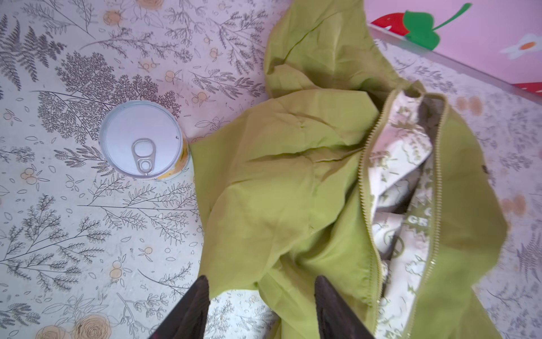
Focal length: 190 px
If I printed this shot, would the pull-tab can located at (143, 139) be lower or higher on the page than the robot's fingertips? In the shot, the pull-tab can located at (143, 139) appears higher than the robot's fingertips.
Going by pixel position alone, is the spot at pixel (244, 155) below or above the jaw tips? The spot at pixel (244, 155) appears above the jaw tips in the photo.
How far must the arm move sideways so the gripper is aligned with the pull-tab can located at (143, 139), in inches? About 5 in left, I think.
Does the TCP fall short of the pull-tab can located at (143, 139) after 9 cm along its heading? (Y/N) Y
